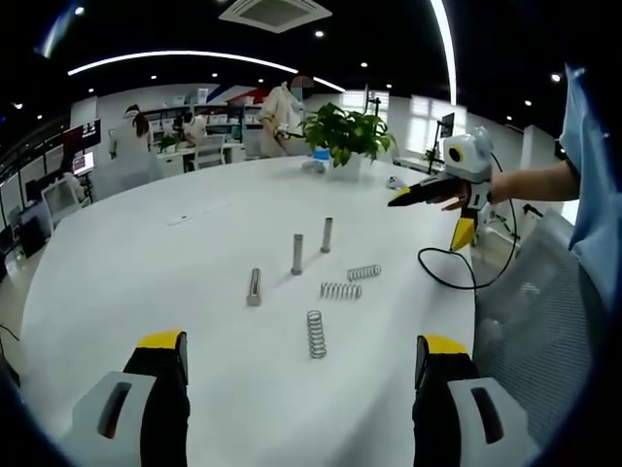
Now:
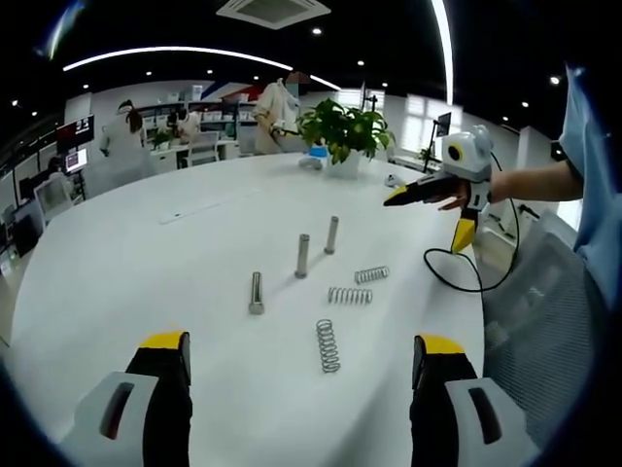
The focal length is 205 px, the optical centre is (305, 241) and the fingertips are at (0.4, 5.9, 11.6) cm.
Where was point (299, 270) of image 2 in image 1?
[295, 268]
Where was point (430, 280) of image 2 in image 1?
[422, 278]
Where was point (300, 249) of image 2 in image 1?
[295, 248]
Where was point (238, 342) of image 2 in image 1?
[236, 331]
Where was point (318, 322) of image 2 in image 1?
[308, 313]
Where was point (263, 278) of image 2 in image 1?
[262, 275]
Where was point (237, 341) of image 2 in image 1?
[235, 329]
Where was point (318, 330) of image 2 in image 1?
[308, 320]
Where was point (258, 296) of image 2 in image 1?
[255, 290]
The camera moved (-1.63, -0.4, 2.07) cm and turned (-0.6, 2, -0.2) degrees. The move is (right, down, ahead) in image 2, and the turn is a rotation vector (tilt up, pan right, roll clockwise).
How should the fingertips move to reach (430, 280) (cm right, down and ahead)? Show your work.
Match in image 1: (422, 278)
Lens distortion: too large to triangulate
Estimated depth ≈ 27.0 cm
Right of the camera ≈ 19.2 cm
Down from the camera ≈ 6.0 cm
From the fingertips = (right, down, depth) − fingertips = (19.2, 6.0, 27.0) − (0.4, 5.9, 11.6) = (18.8, 0.1, 15.4) cm
Is that point where the fingertips would close? no
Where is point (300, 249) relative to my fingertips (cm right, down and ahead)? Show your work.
Match in image 1: (295, 248)
Lens distortion: small
Without the rotation = (295, 248) rotated by (0.6, -2, 0.2) degrees = (288, 246)
Shift in x = 288 − 300 = -12 px
Pixels from centre = 288 − 305 = -17 px
Depth = (focal length × move right − pixels from centre × move ahead) ÷ shift = (205 × (-1.63) − (-17) × 2.07) ÷ (-12) = (-334.15 − (-35.19)) ÷ (-12) = -298.96 ÷ (-12) = 24.9 cm
Right of the camera = (x − centre x) × depth ÷ focal length = (300 − 305) × 24.9 ÷ 205 = -0.6 cm
Down from the camera = (y − centre y) × depth ÷ focal length = (249 − 241) × 24.9 ÷ 205 = 1.0 cm
From the fingertips = (right, down, depth) − fingertips = (-0.6, 1.0, 24.9) − (0.4, 5.9, 11.6) = (-1.0, -4.9, 13.3) cm
Is that point where the fingertips would close? no
